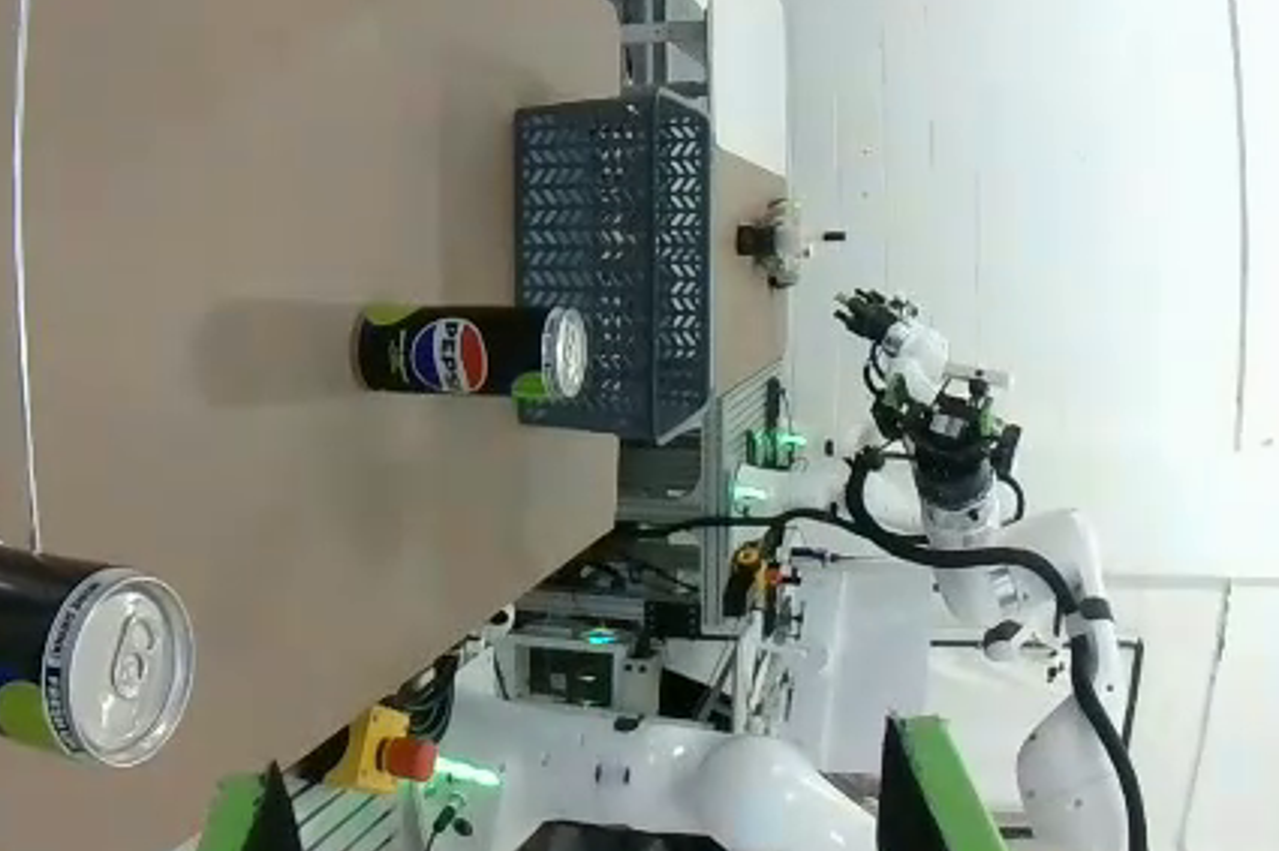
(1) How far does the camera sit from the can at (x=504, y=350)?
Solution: Depth: 654 mm.
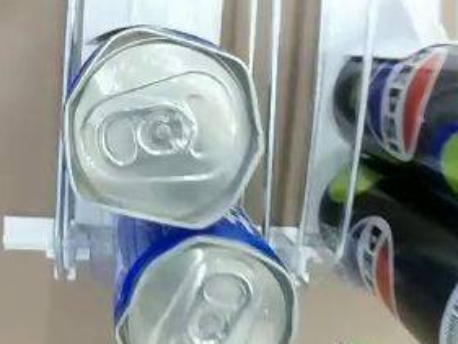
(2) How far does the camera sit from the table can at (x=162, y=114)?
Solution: Depth: 139 mm.
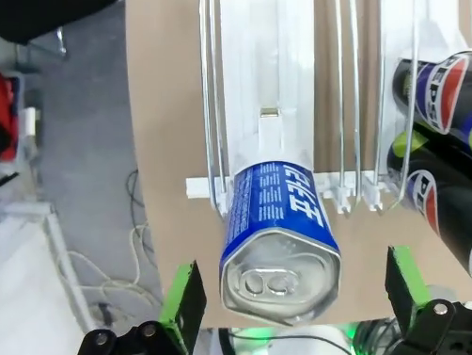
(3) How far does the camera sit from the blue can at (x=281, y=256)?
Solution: Depth: 127 mm.
